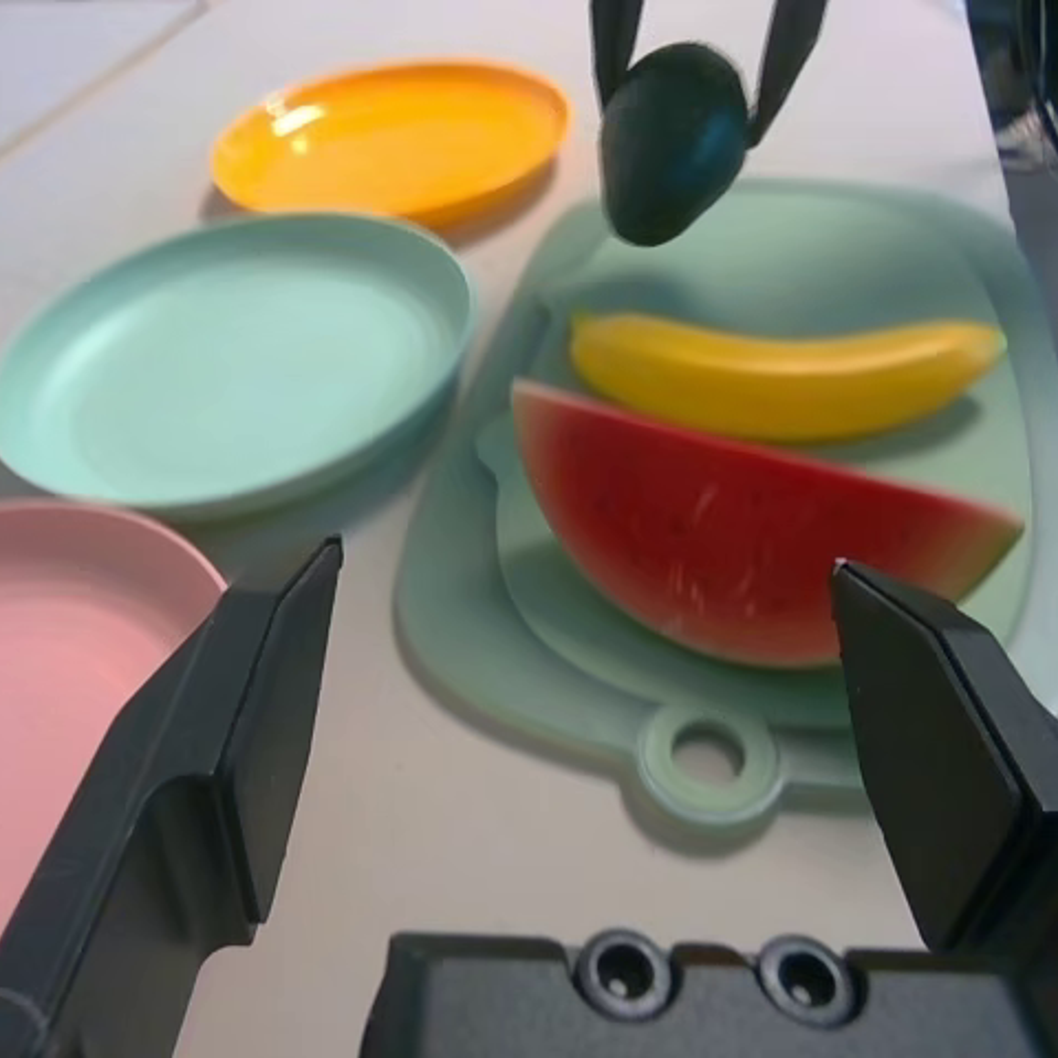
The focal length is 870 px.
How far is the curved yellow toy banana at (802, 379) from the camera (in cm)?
29.4
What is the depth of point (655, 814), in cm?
21.4
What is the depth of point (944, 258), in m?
0.36
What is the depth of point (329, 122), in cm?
52.7
